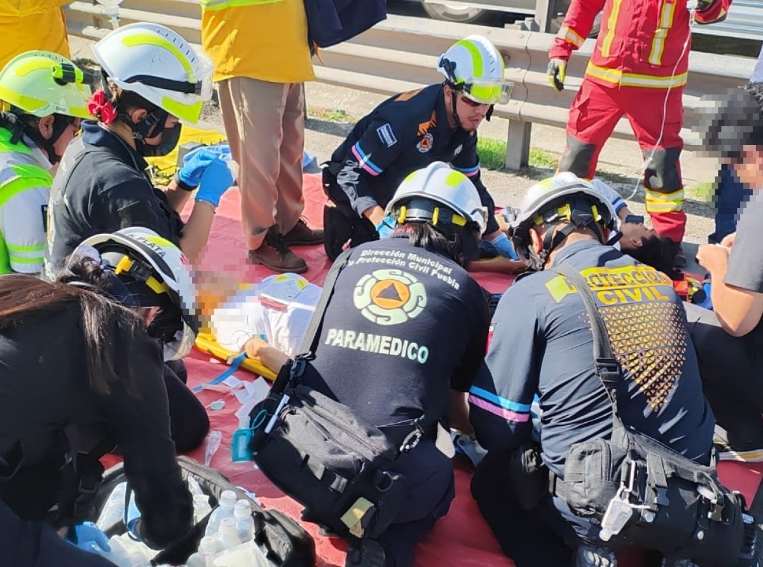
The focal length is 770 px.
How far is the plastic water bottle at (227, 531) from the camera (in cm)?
229.5
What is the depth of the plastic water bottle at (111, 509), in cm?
257.0
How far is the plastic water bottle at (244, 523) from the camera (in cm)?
235.5
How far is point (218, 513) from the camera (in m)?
2.422
